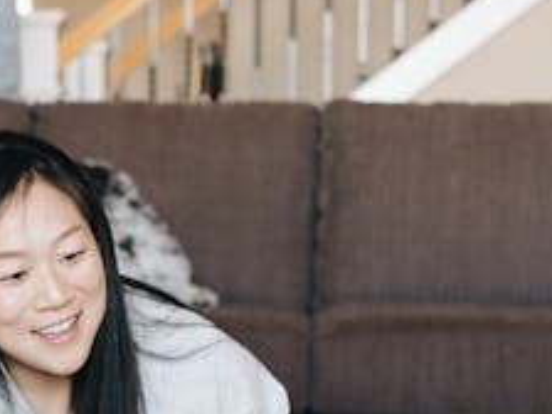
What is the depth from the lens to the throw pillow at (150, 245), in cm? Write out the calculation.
Edges: (84, 160), (189, 307)
True size across the line of sight: about 34.2 cm
Size in pixels = sqrt((189 - 84)^2 + (307 - 160)^2) = 181 px
Focal length: about 1610 px
Depth = focal length * true size / size in pixels = 1610 * 34.2 / 181 = 304.2 cm
